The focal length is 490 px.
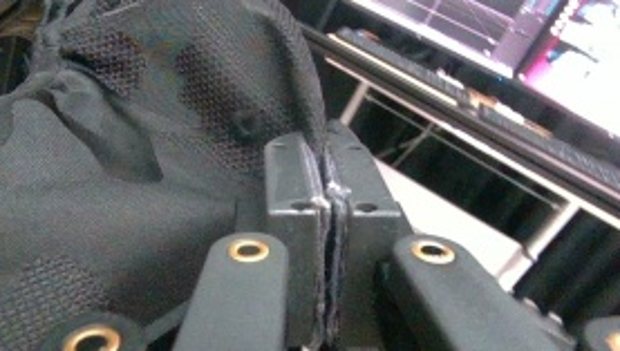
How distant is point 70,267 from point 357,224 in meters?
0.063

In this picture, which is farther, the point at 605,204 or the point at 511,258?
the point at 511,258

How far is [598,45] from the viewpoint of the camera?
56.17 inches

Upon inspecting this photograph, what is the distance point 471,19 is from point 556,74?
0.294 meters

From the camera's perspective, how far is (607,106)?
146.8cm

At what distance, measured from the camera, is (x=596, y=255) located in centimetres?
210.6

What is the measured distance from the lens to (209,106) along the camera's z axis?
0.431 feet

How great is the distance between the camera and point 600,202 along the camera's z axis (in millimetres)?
1086

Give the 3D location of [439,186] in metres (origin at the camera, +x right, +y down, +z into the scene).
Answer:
(0.516, 0.042, 2.020)

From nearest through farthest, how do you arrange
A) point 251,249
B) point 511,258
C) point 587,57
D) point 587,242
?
point 251,249 → point 587,57 → point 511,258 → point 587,242

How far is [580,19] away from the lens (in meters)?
1.419

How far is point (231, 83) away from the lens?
128mm

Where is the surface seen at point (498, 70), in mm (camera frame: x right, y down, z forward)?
(569, -323, 1529)

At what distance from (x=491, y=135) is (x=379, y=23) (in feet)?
2.143

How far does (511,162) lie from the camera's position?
1122 mm

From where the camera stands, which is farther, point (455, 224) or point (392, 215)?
point (455, 224)

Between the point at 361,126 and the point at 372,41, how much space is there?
18.52 inches
